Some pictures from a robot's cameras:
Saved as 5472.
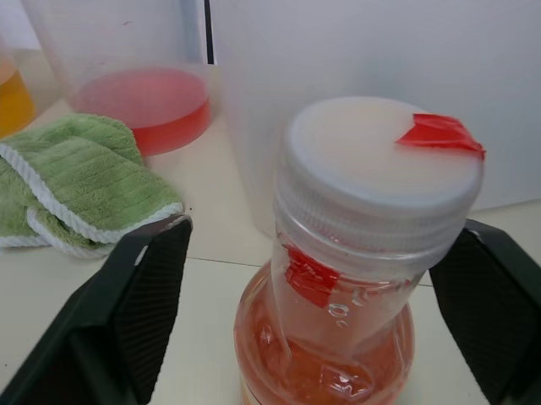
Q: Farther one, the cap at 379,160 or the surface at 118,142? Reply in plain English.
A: The surface at 118,142 lies farther out.
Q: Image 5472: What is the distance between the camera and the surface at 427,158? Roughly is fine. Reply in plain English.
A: 65 mm from the camera.
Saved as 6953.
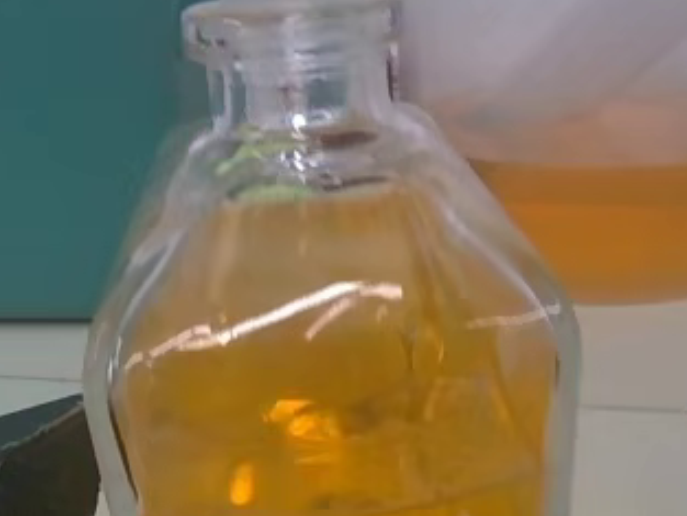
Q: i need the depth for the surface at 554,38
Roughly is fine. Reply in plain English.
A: It's 306 mm away.
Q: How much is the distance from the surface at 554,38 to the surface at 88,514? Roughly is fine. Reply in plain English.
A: ~262 mm
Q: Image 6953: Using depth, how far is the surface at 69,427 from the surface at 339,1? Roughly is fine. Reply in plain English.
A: They're about 50 mm apart.
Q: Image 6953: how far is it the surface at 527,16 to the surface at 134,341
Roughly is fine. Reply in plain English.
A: Straight line: 249 mm.
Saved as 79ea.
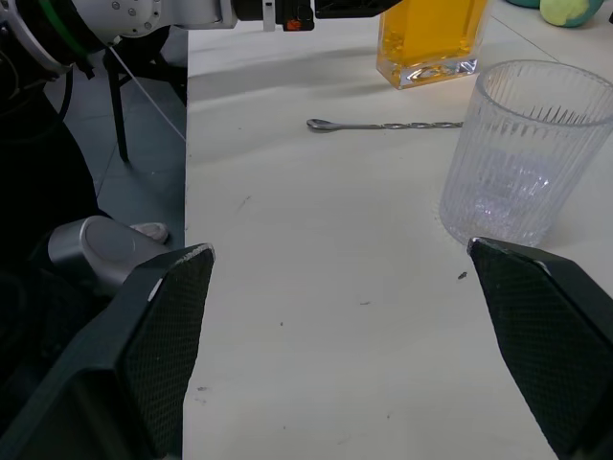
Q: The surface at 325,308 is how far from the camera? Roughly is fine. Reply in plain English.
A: 210 mm.
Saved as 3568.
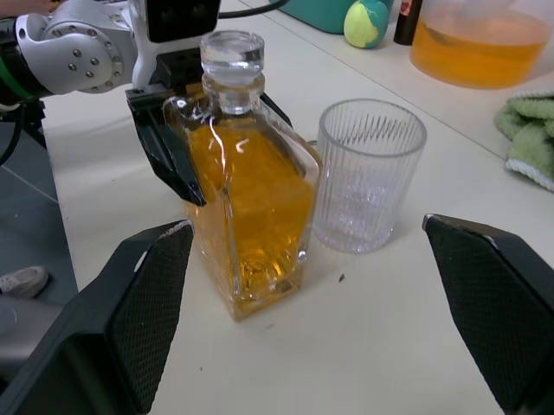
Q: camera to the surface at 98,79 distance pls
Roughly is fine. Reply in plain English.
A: Roughly 251 mm from the viewpoint.
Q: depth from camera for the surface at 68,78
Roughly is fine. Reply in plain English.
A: 243 mm, roughly.
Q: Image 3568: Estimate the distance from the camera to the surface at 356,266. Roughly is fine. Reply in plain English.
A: Approximately 250 mm.
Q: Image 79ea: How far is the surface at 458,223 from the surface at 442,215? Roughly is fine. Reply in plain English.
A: Straight line: 18 mm.
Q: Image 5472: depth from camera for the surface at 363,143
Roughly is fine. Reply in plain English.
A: The surface at 363,143 sits about 65 mm away.
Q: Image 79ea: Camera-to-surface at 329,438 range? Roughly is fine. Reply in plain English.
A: Approximately 164 mm.
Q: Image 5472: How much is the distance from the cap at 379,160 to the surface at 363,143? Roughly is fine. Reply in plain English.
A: 5 mm or so.
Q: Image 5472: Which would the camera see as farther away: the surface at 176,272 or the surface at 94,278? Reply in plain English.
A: Probably the surface at 176,272.
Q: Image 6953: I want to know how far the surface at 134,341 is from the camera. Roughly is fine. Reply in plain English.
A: That's 93 mm.
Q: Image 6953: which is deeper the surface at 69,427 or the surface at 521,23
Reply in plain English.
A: That's the surface at 521,23.
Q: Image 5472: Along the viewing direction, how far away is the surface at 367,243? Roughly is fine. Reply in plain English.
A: Maybe 60 mm.
